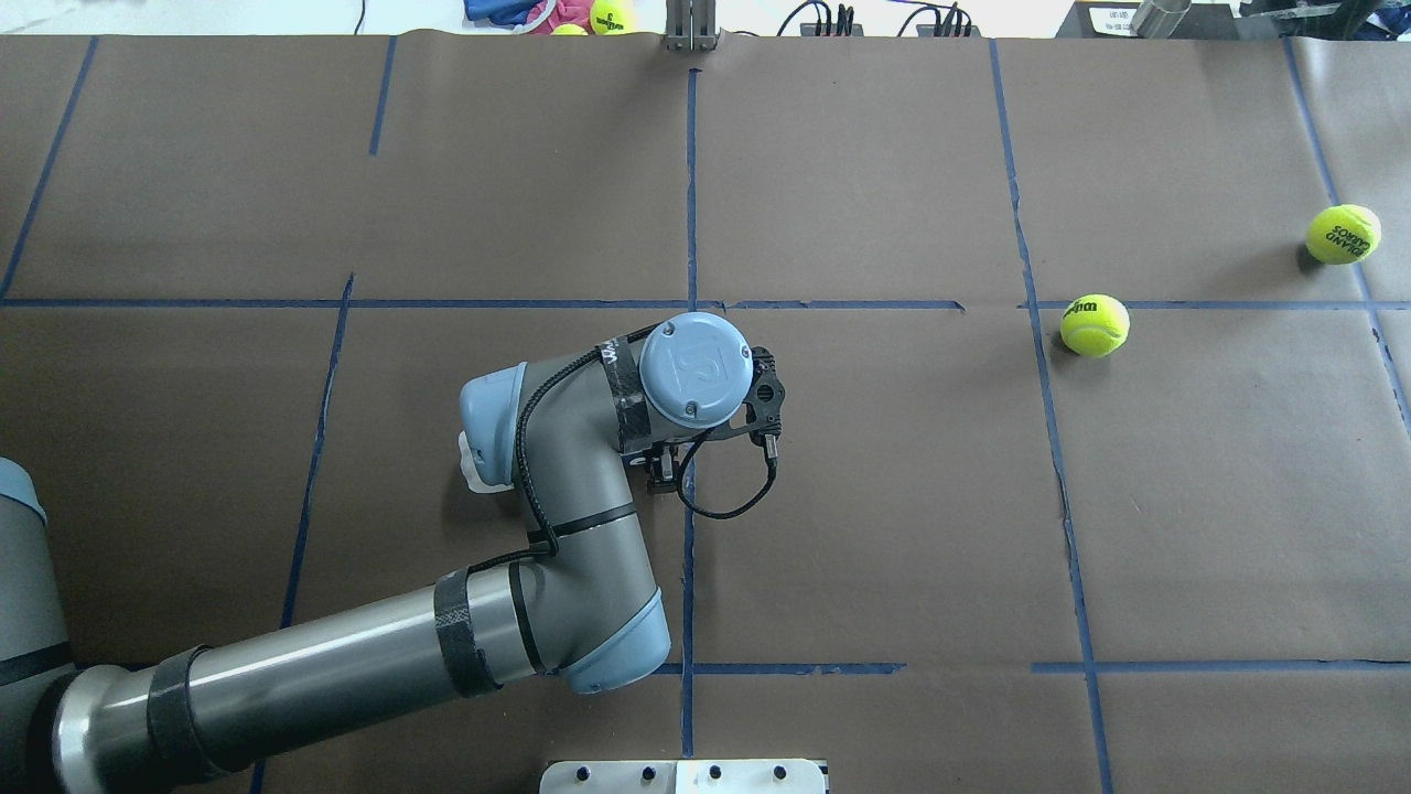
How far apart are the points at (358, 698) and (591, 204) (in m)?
0.64
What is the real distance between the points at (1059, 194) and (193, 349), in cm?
103.7
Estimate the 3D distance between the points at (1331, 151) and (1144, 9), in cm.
31.0
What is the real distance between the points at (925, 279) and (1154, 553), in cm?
38.1
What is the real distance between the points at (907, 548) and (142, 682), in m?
0.64
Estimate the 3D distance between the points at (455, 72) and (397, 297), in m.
0.34
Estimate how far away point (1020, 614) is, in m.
0.78
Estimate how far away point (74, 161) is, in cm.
95.3
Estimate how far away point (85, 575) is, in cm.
78.1
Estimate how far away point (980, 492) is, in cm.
82.2
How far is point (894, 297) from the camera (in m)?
0.90
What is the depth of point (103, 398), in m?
0.85
